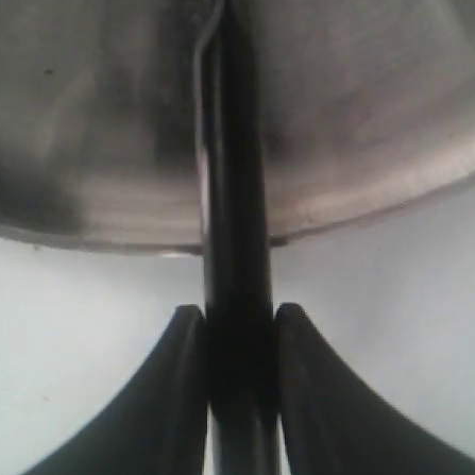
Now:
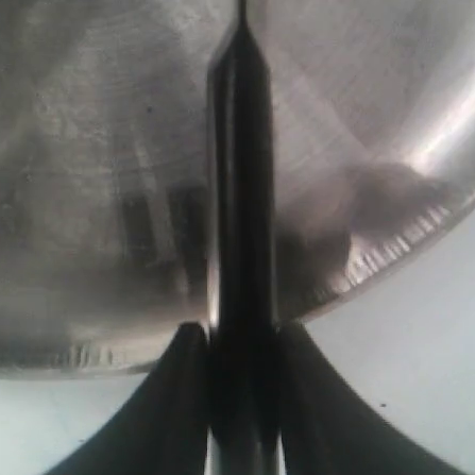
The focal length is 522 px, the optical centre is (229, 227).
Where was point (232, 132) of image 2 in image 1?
moved
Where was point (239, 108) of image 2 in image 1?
moved
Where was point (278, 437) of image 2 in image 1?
on the gripper
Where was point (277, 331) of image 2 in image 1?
on the gripper
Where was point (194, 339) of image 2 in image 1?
on the gripper
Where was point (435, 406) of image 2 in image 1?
out of view
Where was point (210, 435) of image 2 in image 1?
on the gripper
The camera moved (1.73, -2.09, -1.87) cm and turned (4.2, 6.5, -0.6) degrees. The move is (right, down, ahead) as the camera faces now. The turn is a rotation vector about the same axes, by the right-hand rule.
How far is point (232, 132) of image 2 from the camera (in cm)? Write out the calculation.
Same point in image 1: it moved, so can't triangulate
Depth ≈ 11.2 cm
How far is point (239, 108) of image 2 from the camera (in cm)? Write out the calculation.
Same point in image 1: it moved, so can't triangulate
Depth ≈ 11.2 cm
